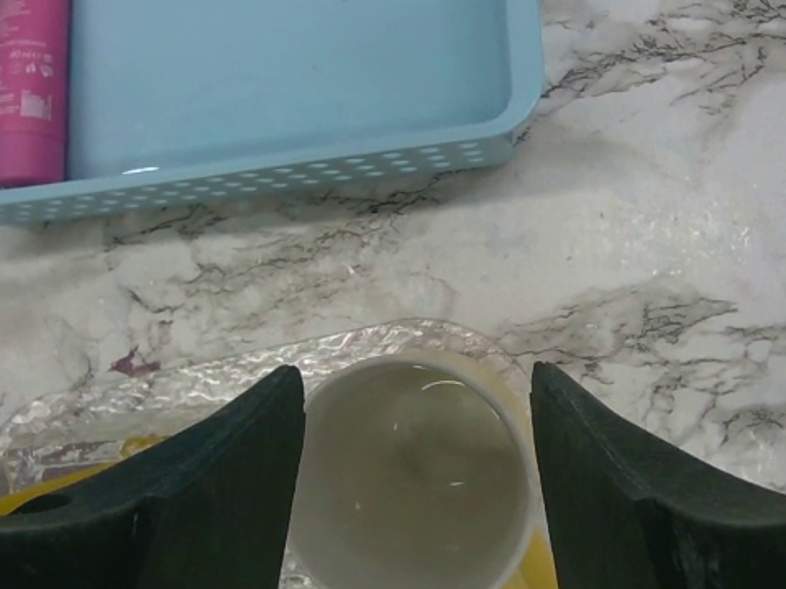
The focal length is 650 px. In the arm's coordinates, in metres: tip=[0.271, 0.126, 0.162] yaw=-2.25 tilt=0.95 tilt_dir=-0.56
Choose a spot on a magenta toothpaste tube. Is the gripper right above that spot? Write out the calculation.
Magenta toothpaste tube: at (31, 36)
Where the gripper would land: (448, 371)
Gap right in the image ≈ -0.213 m
Gap up in the image ≈ 0.159 m
Image right, in the arm's axes = (cos(yaw), sin(yaw)) = (cos(-2.25), sin(-2.25)) = (-0.628, -0.778)
Image up, in the arm's axes = (-sin(yaw), cos(yaw)) = (0.778, -0.628)
Move = gap right × image right + gap up × image up = -0.213 × (-0.628, -0.778) + 0.159 × (0.778, -0.628) = (0.257, 0.066) m
Target = tip + move = (0.271, 0.126) + (0.257, 0.066) = (0.528, 0.192) m
Length of the move = √(0.257² + 0.066²) = 0.265 m
Lined up (within 0.02 m)? 0.265 ≥ 0.02, so no
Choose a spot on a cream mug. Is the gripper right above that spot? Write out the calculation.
Cream mug: at (412, 514)
Where the gripper would land: (448, 371)
Gap right in the image ≈ -0.026 m
Gap up in the image ≈ -0.061 m
Image right, in the arm's axes = (cos(yaw), sin(yaw)) = (cos(-2.25), sin(-2.25)) = (-0.628, -0.778)
Image up, in the arm's axes = (-sin(yaw), cos(yaw)) = (0.778, -0.628)
Move = gap right × image right + gap up × image up = -0.026 × (-0.628, -0.778) + (-0.061) × (0.778, -0.628) = (-0.031, 0.059) m
Target = tip + move = (0.271, 0.126) + (-0.031, 0.059) = (0.240, 0.185) m
Length of the move = √((-0.031)² + 0.059²) = 0.067 m
Lined up (within 0.02 m)? 0.067 ≥ 0.02, so no
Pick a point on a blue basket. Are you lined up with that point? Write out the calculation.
Blue basket: at (291, 46)
Where the gripper would land: (448, 371)
Gap right in the image ≈ -0.089 m
Gap up in the image ≈ 0.152 m
Image right, in the arm's axes = (cos(yaw), sin(yaw)) = (cos(-2.25), sin(-2.25)) = (-0.628, -0.778)
Image up, in the arm's axes = (-sin(yaw), cos(yaw)) = (0.778, -0.628)
Move = gap right × image right + gap up × image up = -0.089 × (-0.628, -0.778) + 0.152 × (0.778, -0.628) = (0.174, -0.026) m
Target = tip + move = (0.271, 0.126) + (0.174, -0.026) = (0.445, 0.100) m
Length of the move = √(0.174² + (-0.026)²) = 0.176 m
Lined up (within 0.02 m)? 0.176 ≥ 0.02, so no
